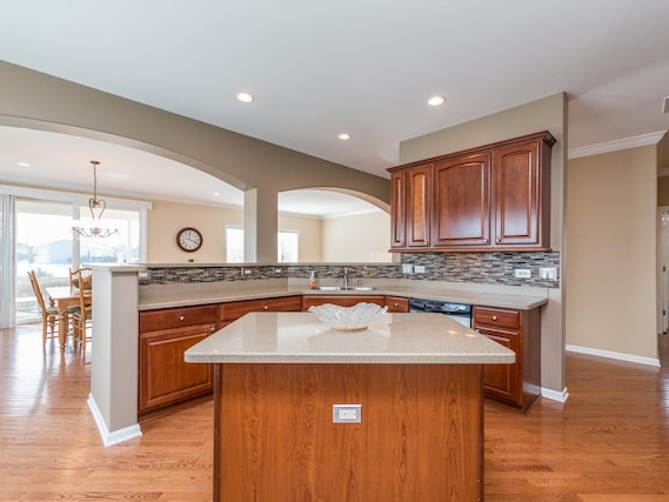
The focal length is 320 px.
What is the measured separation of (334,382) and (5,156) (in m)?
5.89

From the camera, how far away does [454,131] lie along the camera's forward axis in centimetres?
347

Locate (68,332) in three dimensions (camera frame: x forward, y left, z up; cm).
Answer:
(474, 395, -121)

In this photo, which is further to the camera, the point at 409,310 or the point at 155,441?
the point at 409,310

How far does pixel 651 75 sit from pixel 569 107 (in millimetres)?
587

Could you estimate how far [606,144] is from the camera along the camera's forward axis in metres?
3.82

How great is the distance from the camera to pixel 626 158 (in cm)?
376

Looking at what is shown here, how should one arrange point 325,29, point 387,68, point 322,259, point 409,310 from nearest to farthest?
point 325,29
point 387,68
point 409,310
point 322,259

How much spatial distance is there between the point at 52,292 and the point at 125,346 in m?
3.82

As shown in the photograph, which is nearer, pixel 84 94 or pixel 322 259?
pixel 84 94

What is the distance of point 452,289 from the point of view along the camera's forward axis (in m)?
3.50

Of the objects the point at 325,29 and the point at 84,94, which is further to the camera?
the point at 84,94

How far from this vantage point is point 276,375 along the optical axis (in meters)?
1.28

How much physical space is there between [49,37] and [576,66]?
366 cm

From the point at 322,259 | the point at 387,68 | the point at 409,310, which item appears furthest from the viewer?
the point at 322,259

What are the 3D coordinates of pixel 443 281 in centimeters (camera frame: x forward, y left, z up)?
(363, -125, -35)

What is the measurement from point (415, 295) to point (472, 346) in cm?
189

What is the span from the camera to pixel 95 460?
1945mm

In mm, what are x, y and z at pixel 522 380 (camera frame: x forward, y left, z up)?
(2453, -1452, -998)

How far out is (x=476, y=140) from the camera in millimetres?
3282

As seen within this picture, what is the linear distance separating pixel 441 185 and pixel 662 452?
2532 millimetres

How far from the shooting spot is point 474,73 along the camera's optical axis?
247 cm

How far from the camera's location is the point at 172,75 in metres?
2.53
